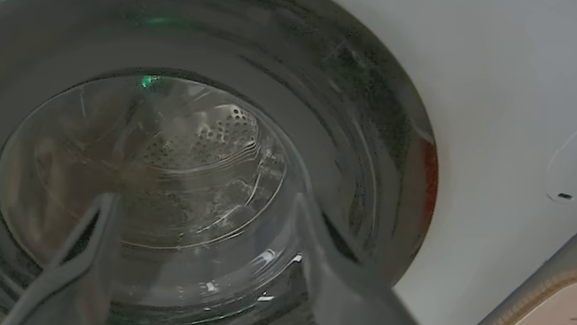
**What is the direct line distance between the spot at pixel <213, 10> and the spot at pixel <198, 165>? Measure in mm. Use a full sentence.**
A string stretched from the spot at pixel <213, 10> to the spot at pixel <198, 165> would measure 205 millimeters.

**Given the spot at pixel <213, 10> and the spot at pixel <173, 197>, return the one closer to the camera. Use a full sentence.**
Measured from the camera, the closer of the spot at pixel <213, 10> and the spot at pixel <173, 197> is the spot at pixel <213, 10>.

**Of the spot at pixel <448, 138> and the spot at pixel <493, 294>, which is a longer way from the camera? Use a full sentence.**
When the spot at pixel <448, 138> and the spot at pixel <493, 294> are compared by camera distance, the farther is the spot at pixel <493, 294>.

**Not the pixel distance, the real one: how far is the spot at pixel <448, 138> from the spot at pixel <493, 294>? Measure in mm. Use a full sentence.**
The estimated distance from the spot at pixel <493, 294> to the spot at pixel <448, 138> is 262 millimeters.

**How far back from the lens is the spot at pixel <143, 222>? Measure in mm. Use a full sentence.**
From where the picture was taken, the spot at pixel <143, 222> is about 481 millimeters away.

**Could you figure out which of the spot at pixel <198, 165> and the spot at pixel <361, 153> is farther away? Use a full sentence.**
Of the spot at pixel <198, 165> and the spot at pixel <361, 153>, the more remote from the camera is the spot at pixel <198, 165>.

